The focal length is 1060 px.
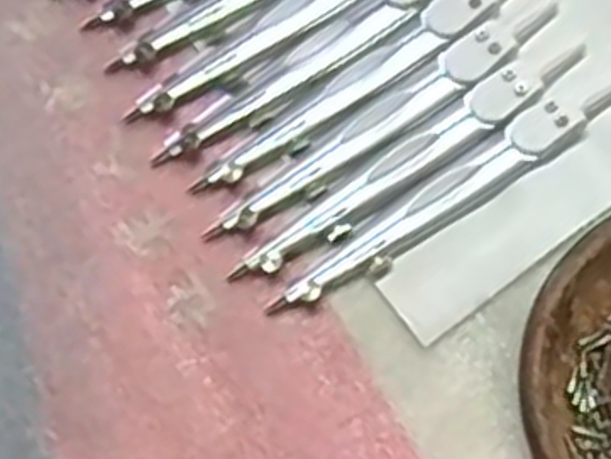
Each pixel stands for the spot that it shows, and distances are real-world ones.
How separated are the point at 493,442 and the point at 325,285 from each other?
2.76 inches

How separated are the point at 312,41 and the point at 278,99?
2.2cm

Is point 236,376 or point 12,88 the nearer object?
point 236,376

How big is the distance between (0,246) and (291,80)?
0.106 m

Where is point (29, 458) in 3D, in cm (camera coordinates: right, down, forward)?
(-8.3, 6.9, 32.7)

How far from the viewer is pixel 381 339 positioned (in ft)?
1.055

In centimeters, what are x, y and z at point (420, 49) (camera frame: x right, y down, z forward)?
(3.7, -5.7, 33.9)

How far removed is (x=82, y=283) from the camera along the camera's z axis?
34.0 centimetres

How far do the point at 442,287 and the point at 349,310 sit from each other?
0.097 feet

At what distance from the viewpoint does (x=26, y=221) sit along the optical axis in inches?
13.71

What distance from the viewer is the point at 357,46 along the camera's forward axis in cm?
34.3

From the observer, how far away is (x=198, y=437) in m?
0.322

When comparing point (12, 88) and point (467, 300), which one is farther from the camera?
point (12, 88)

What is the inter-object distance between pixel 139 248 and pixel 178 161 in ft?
0.099

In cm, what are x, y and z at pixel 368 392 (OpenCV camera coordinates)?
(1.9, 4.9, 31.8)

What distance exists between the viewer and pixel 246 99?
0.345 m

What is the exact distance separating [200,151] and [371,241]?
0.205ft

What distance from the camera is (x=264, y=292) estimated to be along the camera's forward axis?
32.9 centimetres

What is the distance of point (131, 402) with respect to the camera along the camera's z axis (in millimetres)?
328

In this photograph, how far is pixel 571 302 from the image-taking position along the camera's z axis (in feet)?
0.978
